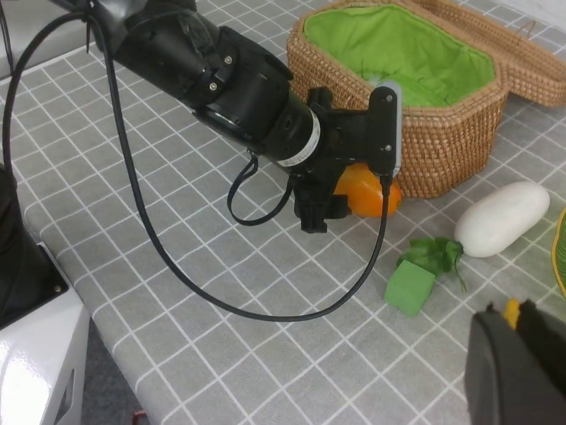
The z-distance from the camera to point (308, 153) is 18.3 inches.
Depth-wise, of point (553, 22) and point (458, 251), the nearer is point (458, 251).
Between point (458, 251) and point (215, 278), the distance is 10.2 inches.
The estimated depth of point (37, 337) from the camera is 22.5 inches.
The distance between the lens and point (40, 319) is 22.7 inches.
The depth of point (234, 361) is 20.3 inches.
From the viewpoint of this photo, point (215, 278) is 22.8 inches away.
